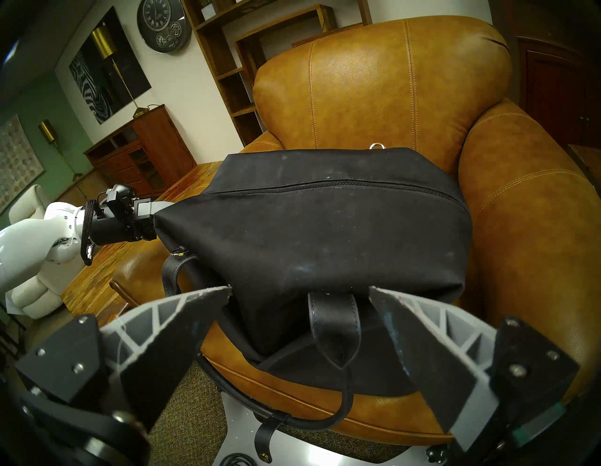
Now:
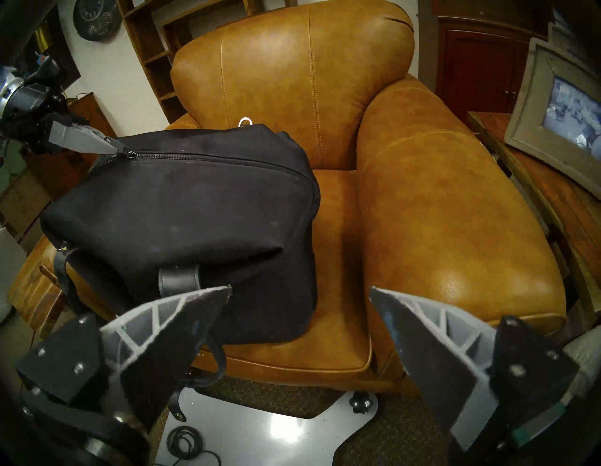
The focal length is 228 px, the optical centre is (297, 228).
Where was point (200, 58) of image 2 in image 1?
[286, 75]
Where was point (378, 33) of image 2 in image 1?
[479, 54]
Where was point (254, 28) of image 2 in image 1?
[345, 43]
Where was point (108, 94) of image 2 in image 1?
[179, 107]
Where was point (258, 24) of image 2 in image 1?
[350, 40]
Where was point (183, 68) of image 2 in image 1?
[268, 84]
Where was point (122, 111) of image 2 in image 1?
[194, 125]
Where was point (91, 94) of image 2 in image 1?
[163, 106]
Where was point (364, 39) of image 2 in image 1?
[466, 59]
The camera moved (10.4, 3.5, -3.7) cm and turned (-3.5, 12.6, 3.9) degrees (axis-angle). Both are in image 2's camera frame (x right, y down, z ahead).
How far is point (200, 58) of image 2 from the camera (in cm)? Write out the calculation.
In image 1: (286, 75)
Lens distortion: too large to triangulate
Estimated depth ≈ 67.1 cm
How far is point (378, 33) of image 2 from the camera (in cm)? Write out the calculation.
In image 1: (479, 54)
Lens distortion: too large to triangulate
Estimated depth ≈ 54.4 cm
